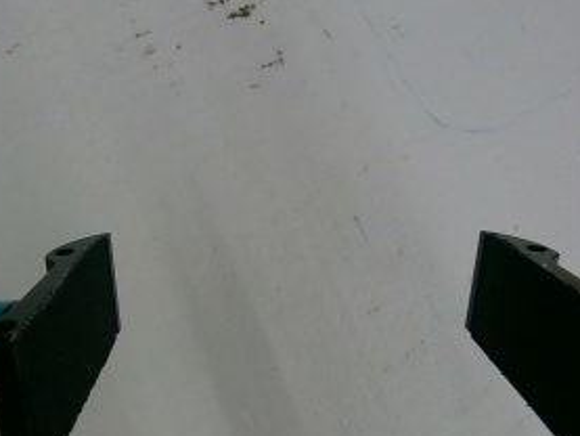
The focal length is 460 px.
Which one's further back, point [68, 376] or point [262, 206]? Point [262, 206]
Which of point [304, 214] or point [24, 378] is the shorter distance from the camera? Point [24, 378]
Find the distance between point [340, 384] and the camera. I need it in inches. Roughly 8.1 inches
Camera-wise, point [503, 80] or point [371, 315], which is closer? Point [371, 315]
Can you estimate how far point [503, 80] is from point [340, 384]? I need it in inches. Roughly 7.3 inches
